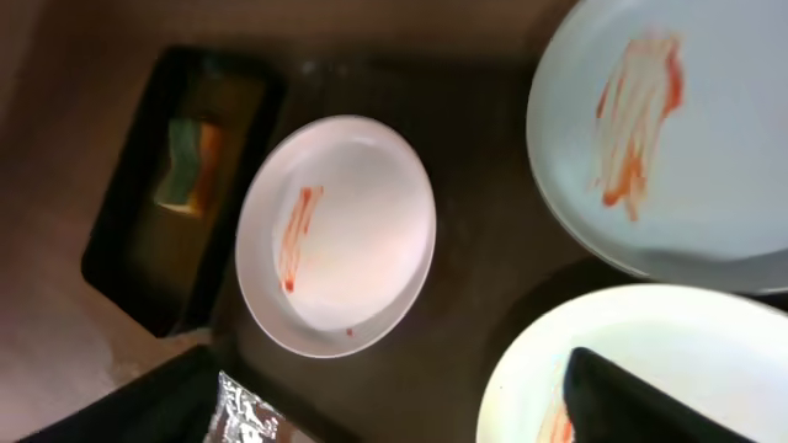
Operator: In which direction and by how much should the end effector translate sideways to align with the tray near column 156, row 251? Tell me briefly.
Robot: Maybe 26.2 centimetres to the left.
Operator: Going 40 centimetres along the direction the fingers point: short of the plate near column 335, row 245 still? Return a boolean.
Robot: false
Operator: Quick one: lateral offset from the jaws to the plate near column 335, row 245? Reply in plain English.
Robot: For the plate near column 335, row 245: 4.7 centimetres to the left.
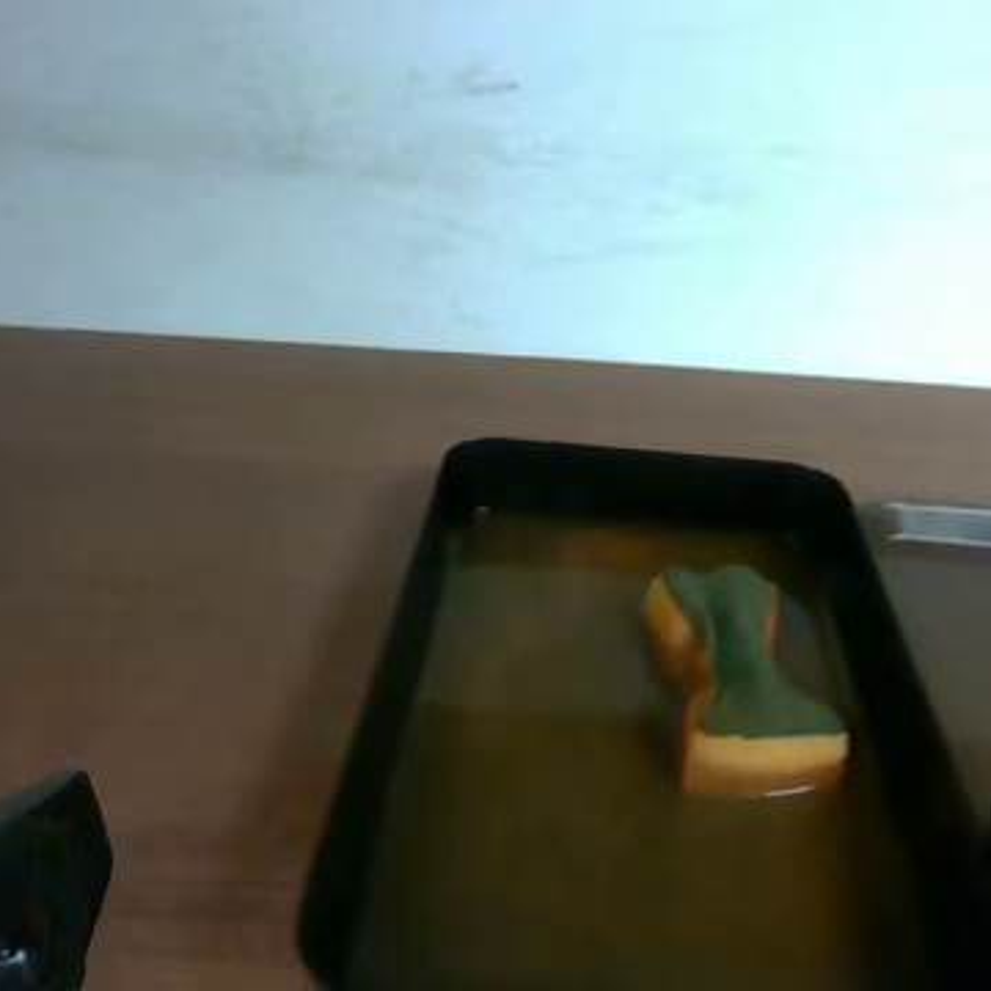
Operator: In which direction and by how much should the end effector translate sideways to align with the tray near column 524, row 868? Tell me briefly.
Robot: Maybe 0.9 centimetres to the left.
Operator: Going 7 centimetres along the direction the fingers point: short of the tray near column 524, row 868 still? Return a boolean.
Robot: true
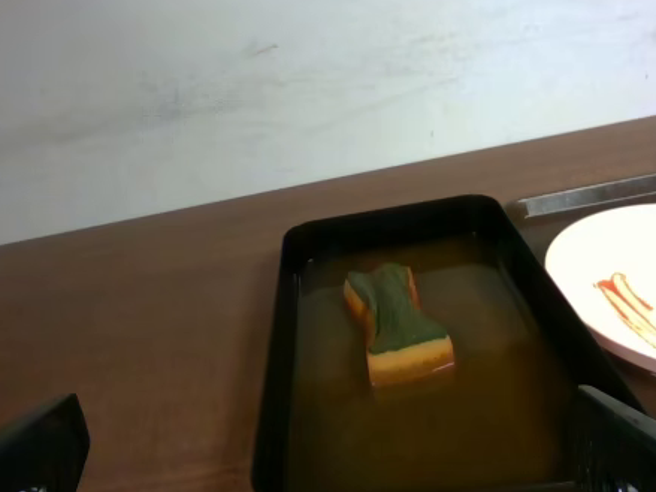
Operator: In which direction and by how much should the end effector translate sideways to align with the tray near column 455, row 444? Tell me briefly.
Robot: Maybe 7.2 centimetres to the right.
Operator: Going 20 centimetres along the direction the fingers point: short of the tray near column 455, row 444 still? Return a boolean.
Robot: false
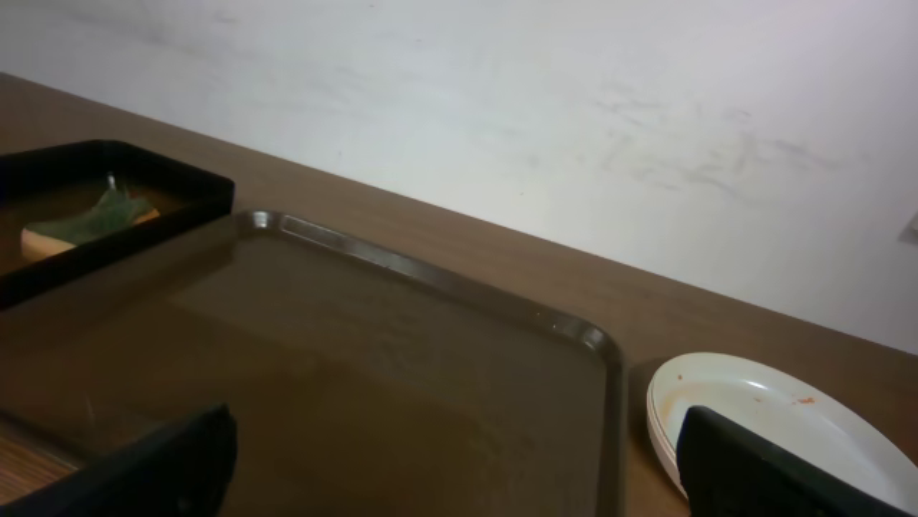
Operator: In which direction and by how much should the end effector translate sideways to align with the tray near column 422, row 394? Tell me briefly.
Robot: Maybe 2.5 centimetres to the left.
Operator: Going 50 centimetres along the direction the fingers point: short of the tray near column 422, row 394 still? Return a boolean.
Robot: false
